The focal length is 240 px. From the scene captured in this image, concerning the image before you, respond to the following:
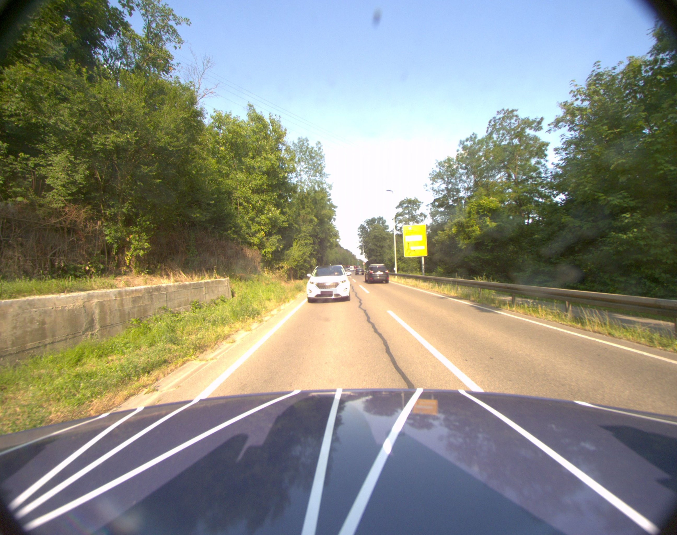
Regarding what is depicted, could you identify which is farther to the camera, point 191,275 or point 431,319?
point 191,275

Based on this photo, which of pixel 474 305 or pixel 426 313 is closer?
pixel 426 313

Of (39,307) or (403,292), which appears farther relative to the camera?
(403,292)

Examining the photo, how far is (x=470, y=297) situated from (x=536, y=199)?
19.3 metres

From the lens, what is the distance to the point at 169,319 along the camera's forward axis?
6.47 m

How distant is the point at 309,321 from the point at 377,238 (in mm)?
73821

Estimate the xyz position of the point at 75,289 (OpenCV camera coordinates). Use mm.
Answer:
(-6192, 459, 5563)

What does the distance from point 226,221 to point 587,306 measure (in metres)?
15.9

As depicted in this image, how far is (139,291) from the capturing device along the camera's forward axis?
6.52 m

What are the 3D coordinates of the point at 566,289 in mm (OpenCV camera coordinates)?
(9788, 814, 10257)

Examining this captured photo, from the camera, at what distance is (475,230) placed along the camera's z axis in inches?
616

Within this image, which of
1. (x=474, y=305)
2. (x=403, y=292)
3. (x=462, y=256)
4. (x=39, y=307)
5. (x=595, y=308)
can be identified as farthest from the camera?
(x=462, y=256)

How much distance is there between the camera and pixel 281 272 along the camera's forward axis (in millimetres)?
21148

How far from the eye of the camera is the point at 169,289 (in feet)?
21.5

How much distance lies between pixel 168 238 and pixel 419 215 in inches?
1875

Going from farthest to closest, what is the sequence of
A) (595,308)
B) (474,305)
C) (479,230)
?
(479,230) > (474,305) > (595,308)

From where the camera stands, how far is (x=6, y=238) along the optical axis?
198 inches

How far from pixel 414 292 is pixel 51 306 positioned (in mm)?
13790

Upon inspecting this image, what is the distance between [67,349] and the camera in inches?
159

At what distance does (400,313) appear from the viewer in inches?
320

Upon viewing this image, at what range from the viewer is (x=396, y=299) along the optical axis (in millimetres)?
11696

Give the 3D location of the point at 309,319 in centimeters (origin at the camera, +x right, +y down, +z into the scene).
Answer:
(-100, 162, 786)

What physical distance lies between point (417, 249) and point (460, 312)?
1799 centimetres
